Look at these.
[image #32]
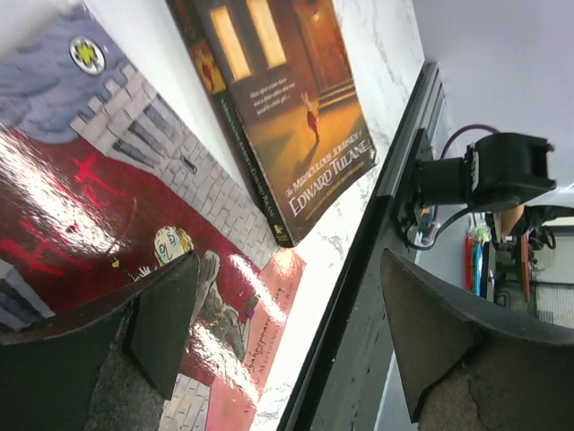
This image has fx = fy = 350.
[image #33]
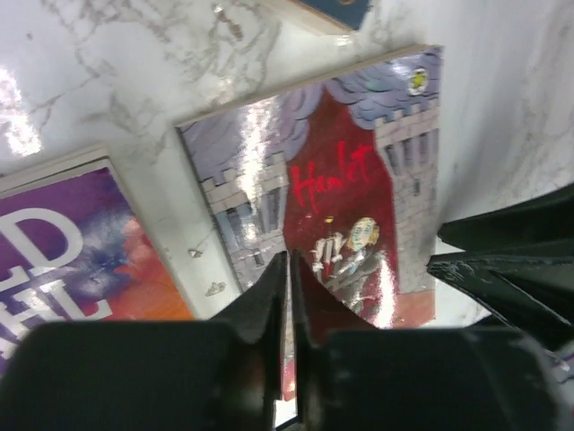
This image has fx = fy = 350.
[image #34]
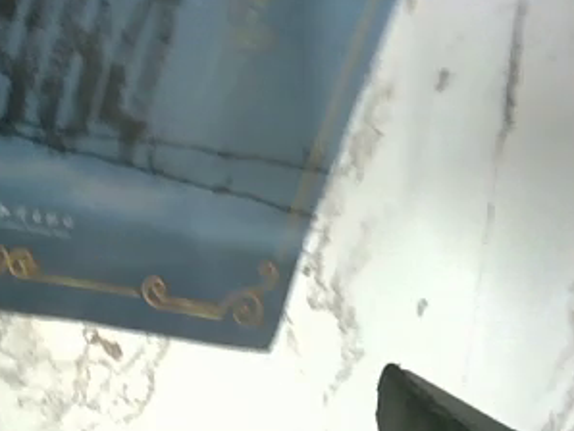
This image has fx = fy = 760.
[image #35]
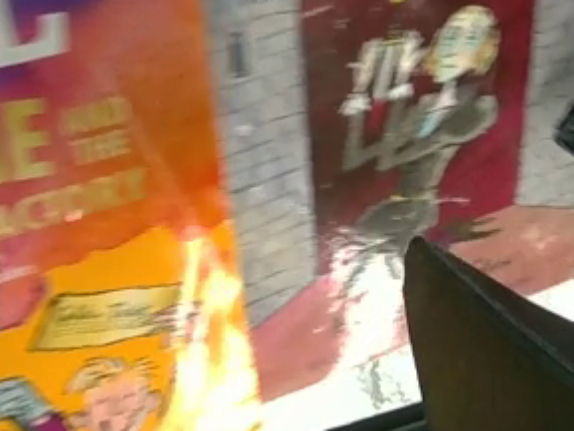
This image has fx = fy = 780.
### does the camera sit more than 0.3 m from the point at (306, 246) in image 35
no

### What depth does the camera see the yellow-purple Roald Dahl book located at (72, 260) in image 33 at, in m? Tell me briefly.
Looks like 0.12 m.

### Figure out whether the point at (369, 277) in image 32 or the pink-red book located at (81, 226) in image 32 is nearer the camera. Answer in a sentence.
The pink-red book located at (81, 226) in image 32 is nearer.

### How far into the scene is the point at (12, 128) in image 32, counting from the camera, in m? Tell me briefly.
0.12 m or so.

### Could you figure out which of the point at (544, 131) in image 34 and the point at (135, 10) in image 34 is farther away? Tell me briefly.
the point at (544, 131) in image 34

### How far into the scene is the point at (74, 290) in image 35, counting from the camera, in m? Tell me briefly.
Maybe 0.18 m.

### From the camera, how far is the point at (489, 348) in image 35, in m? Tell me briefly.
0.11 m from the camera.

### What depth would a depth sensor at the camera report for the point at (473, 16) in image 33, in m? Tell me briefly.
Looks like 0.19 m.

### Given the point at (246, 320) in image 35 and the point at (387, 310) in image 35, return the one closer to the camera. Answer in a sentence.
It's the point at (246, 320) in image 35.

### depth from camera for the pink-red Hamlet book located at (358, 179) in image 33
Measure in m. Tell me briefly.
Roughly 0.19 m.

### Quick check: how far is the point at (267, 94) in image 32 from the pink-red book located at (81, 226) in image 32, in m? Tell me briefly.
Just about 0.13 m.

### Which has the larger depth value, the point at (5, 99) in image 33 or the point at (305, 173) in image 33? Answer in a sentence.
The more distant is the point at (305, 173) in image 33.

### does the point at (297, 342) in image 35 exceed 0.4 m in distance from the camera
no

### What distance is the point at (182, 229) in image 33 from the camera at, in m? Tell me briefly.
About 0.16 m.

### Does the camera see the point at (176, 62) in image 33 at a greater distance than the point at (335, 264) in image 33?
no

